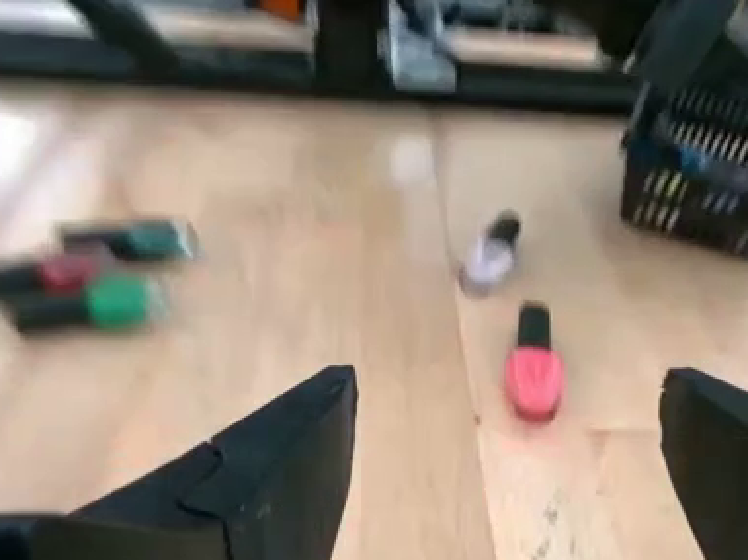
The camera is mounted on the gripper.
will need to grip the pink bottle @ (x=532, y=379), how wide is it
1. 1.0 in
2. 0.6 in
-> 1.
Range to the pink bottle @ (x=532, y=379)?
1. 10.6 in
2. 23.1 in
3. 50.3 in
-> 1.
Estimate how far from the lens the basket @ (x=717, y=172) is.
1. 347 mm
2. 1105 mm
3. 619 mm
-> 1.
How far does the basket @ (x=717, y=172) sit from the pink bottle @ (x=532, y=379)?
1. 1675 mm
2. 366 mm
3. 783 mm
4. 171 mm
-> 4.
